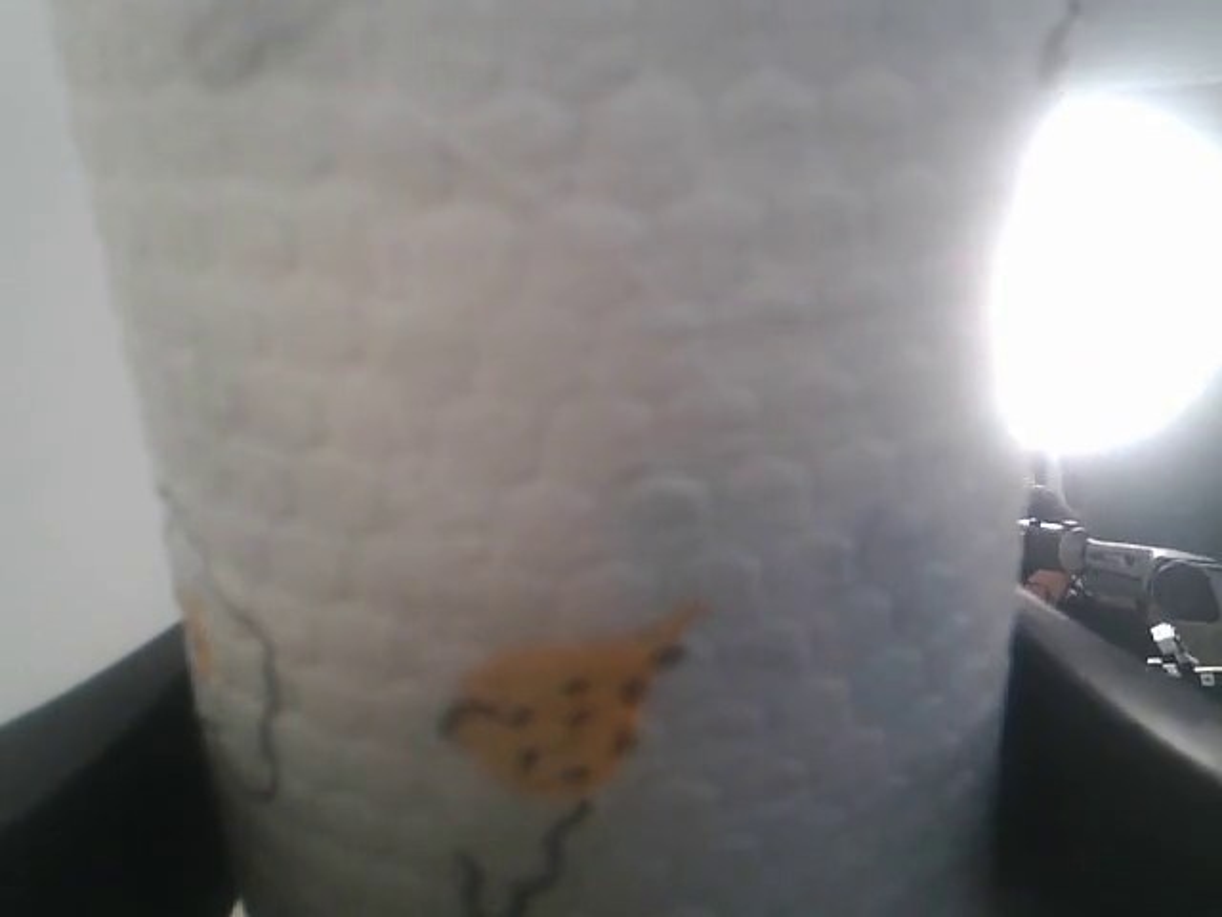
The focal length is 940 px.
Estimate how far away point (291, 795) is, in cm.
7.2
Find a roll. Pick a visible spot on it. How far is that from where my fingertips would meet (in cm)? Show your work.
Where the fingertips would meet: pixel (620, 666), depth ≈ 12.0 cm
Roll: pixel (573, 383), depth ≈ 5.8 cm
Ahead = object depth − fingertip depth = 5.8 − 12.0 = -6.2 cm
Right of the fingertips ≈ -0.4 cm
Down from the fingertips ≈ -3.4 cm
Straight-line distance = √(ahead² + right² + down²) = √((-6.2)² + (-0.4)² + (-3.4)²) = 7.1 cm
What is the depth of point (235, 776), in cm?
7.6
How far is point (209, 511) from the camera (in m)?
0.067
